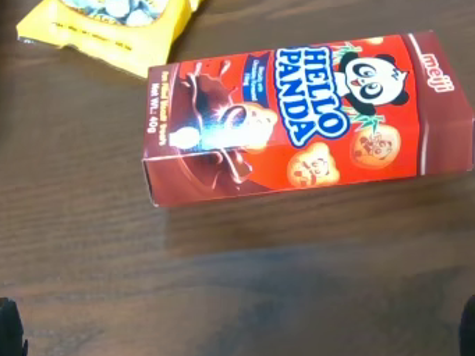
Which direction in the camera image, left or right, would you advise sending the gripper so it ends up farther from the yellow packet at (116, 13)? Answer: right
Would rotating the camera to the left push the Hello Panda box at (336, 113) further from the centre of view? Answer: yes
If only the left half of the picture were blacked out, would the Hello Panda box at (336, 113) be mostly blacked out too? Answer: no
